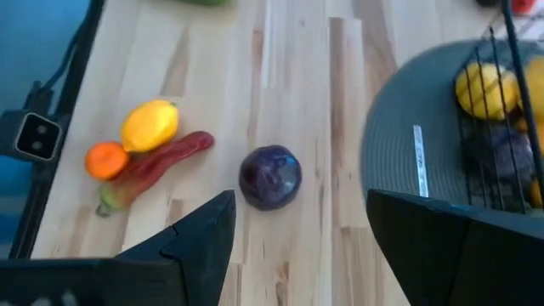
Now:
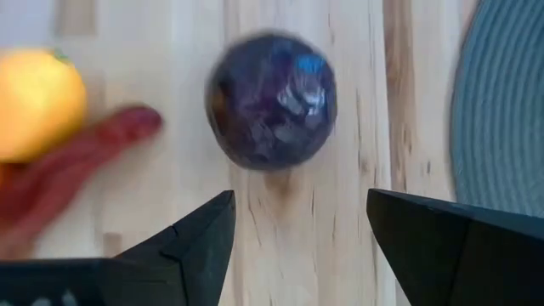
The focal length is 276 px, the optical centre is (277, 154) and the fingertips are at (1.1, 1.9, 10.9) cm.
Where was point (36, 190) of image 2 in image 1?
[152, 166]
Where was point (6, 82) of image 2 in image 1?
[150, 112]
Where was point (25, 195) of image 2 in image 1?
[146, 168]
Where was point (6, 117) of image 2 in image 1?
[148, 128]
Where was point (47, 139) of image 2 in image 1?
[159, 143]
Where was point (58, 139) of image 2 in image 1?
[164, 143]
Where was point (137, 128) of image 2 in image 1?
[202, 143]
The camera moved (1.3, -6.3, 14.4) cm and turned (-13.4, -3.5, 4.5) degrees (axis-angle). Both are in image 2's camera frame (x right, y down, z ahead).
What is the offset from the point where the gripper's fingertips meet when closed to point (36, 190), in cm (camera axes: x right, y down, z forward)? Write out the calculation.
In image 1: (152, 166)
Lens distortion: small
With the camera's turn undone = (152, 166) rotated by (13.4, 3.5, -4.5) degrees = (169, 110)
Shift in x = 169 - 36 = 133 px
Pixels from centre = 169 - 277 = -108 px
Depth = (focal length * move right - pixels from centre * move ahead) / shift = (276 * 1.3 - (-108) * 14.4) / 133 = (358.8 - (-1555.2)) / 133 = 1914 / 133 = 14.4 cm
Right of the camera = (x - centre x) * depth / focal length = (36 - 277) * 14.4 / 276 = -12.6 cm
Down from the camera = (y - centre y) * depth / focal length = (190 - 154) * 14.4 / 276 = 1.9 cm
From the fingertips = (right, down, depth) - fingertips = (-12.6, 1.9, 14.4) - (1.1, 1.9, 10.9) = (-13.7, 0.0, 3.5) cm
Between the fingers? no
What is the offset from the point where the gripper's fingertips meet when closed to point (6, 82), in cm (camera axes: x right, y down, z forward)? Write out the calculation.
In image 1: (150, 112)
Lens distortion: small
With the camera's turn undone = (150, 112) rotated by (13.4, 3.5, -4.5) degrees = (157, 55)
Shift in x = 157 - 6 = 151 px
Pixels from centre = 157 - 277 = -120 px
Depth = (focal length * move right - pixels from centre * move ahead) / shift = (276 * 1.3 - (-120) * 14.4) / 151 = (358.8 - (-1728)) / 151 = 2086.8 / 151 = 13.8 cm
Right of the camera = (x - centre x) * depth / focal length = (6 - 277) * 13.8 / 276 = -13.6 cm
Down from the camera = (y - centre y) * depth / focal length = (82 - 154) * 13.8 / 276 = -3.6 cm
From the fingertips = (right, down, depth) - fingertips = (-13.6, -3.6, 13.8) - (1.1, 1.9, 10.9) = (-14.7, -5.5, 2.9) cm
Between the fingers? no
